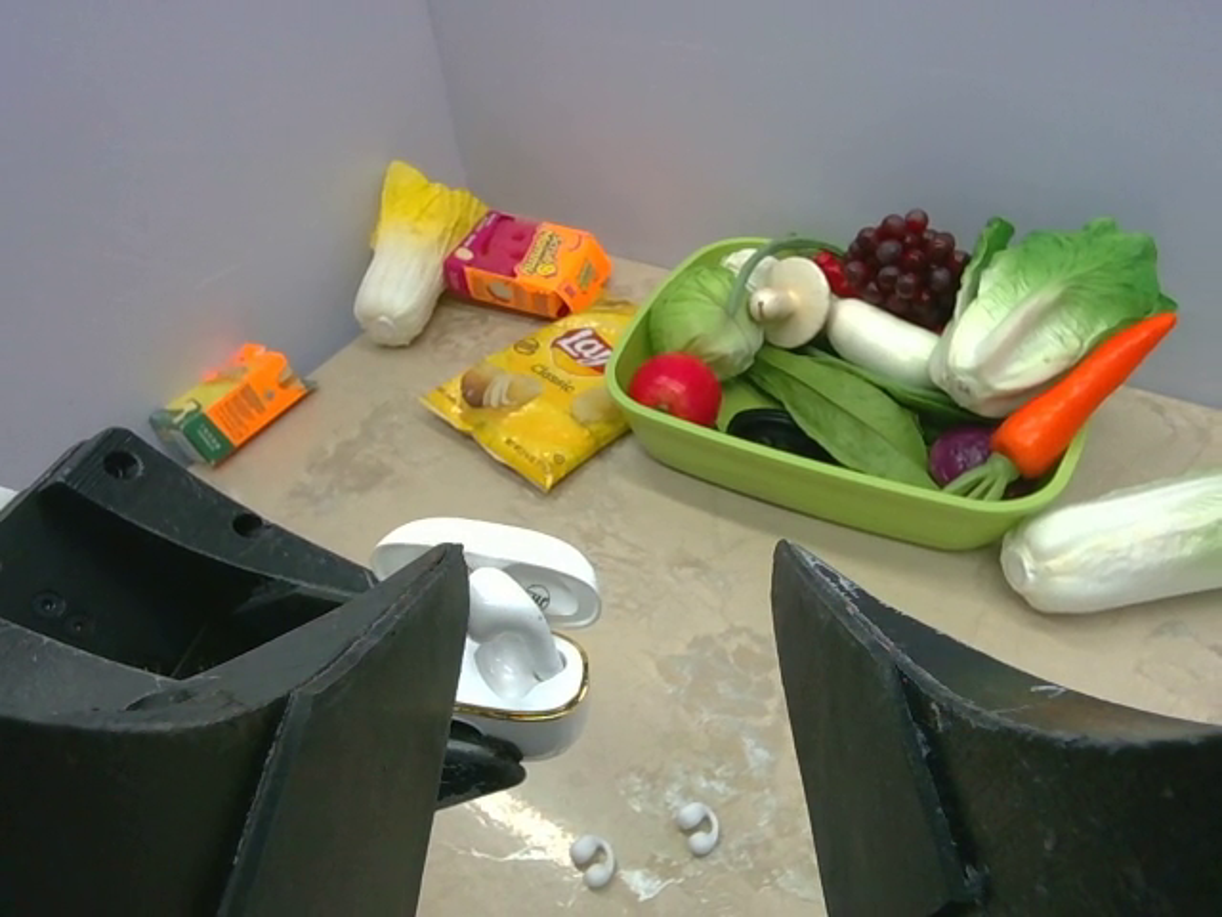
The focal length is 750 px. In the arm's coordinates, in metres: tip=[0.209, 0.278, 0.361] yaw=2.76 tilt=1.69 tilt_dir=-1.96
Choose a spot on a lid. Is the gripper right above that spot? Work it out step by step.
Lid: at (548, 568)
Spot straight below the gripper: below the picture
Offset right in the picture: about -0.016 m
Offset up in the picture: about 0.007 m
Picture right, in the arm's axes = (cos(yaw), sin(yaw)) = (cos(2.76), sin(2.76)) = (-0.928, 0.372)
Picture up, in the arm's axes = (-sin(yaw), cos(yaw)) = (-0.372, -0.928)
Move = offset right * picture right + offset up * picture up = -0.016 * (-0.928, 0.372) + 0.007 * (-0.372, -0.928) = (0.012, -0.012) m
Target = tip + move = (0.209, 0.278) + (0.012, -0.012) = (0.221, 0.266) m
Distance to move = sqrt(0.012^2 + (-0.012)^2) = 0.017 m
Lined up (within 0.02 m)? 0.017 < 0.02, so yes
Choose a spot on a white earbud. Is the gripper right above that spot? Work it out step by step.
White earbud: at (694, 812)
Spot straight below the gripper: below the picture
Offset right in the picture: about 0.005 m
Offset up in the picture: about 0.083 m
Picture right, in the arm's axes = (cos(yaw), sin(yaw)) = (cos(2.76), sin(2.76)) = (-0.928, 0.372)
Picture up, in the arm's axes = (-sin(yaw), cos(yaw)) = (-0.372, -0.928)
Move = offset right * picture right + offset up * picture up = 0.005 * (-0.928, 0.372) + 0.083 * (-0.372, -0.928) = (-0.036, -0.075) m
Target = tip + move = (0.209, 0.278) + (-0.036, -0.075) = (0.173, 0.203) m
Distance to move = sqrt((-0.036)^2 + (-0.075)^2) = 0.083 m
Lined up (within 0.02 m)? 0.083 >= 0.02, so no
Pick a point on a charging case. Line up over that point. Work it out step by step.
Charging case: at (545, 721)
Spot straight below the gripper: below the picture
Offset right in the picture: about -0.018 m
Offset up in the picture: about -0.019 m (measured parallel to the ground, though from here the point appears above the landing spot)
Picture right, in the arm's axes = (cos(yaw), sin(yaw)) = (cos(2.76), sin(2.76)) = (-0.928, 0.372)
Picture up, in the arm's axes = (-sin(yaw), cos(yaw)) = (-0.372, -0.928)
Move = offset right * picture right + offset up * picture up = -0.018 * (-0.928, 0.372) + (-0.019) * (-0.372, -0.928) = (0.024, 0.011) m
Target = tip + move = (0.209, 0.278) + (0.024, 0.011) = (0.233, 0.289) m
Distance to move = sqrt(0.024^2 + 0.011^2) = 0.026 m
Already lined up (within 0.02 m)? 0.026 >= 0.02, so no
